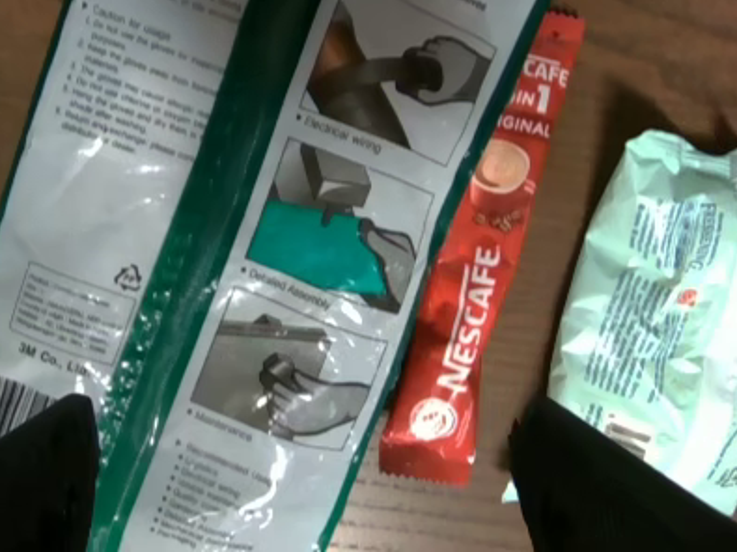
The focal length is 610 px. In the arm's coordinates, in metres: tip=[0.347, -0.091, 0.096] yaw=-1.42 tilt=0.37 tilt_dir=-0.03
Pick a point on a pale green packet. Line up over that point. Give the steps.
Pale green packet: at (717, 247)
Going straight down, the gripper lands at: (281, 299)
Offset right in the picture ≈ 0.132 m
Offset up in the picture ≈ 0.017 m
Picture right, in the arm's axes = (cos(yaw), sin(yaw)) = (cos(-1.42), sin(-1.42)) = (0.150, -0.989)
Picture up, in the arm's axes = (-sin(yaw), cos(yaw)) = (0.989, 0.150)
Move = offset right × picture right + offset up × picture up = 0.132 × (0.150, -0.989) + 0.017 × (0.989, 0.150) = (0.037, -0.128) m
Goal = tip + move = (0.347, -0.091) + (0.037, -0.128) = (0.384, -0.219) m
Distance to move = √(0.037² + (-0.128)²) = 0.133 m
Lined up before moving (within 0.02 m)? 0.133 ≥ 0.02, so no
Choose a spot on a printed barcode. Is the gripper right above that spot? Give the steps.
Printed barcode: at (12, 401)
Going straight down, the gripper lands at: (281, 299)
Offset right in the picture ≈ -0.083 m
Offset up in the picture ≈ -0.034 m
Picture right, in the arm's axes = (cos(yaw), sin(yaw)) = (cos(-1.42), sin(-1.42)) = (0.150, -0.989)
Picture up, in the arm's axes = (-sin(yaw), cos(yaw)) = (0.989, 0.150)
Move = offset right × picture right + offset up × picture up = -0.083 × (0.150, -0.989) + (-0.034) × (0.989, 0.150) = (-0.046, 0.077) m
Goal = tip + move = (0.347, -0.091) + (-0.046, 0.077) = (0.301, -0.014) m
Distance to move = √((-0.046)² + 0.077²) = 0.090 m
Lined up (within 0.02 m)? 0.090 ≥ 0.02, so no
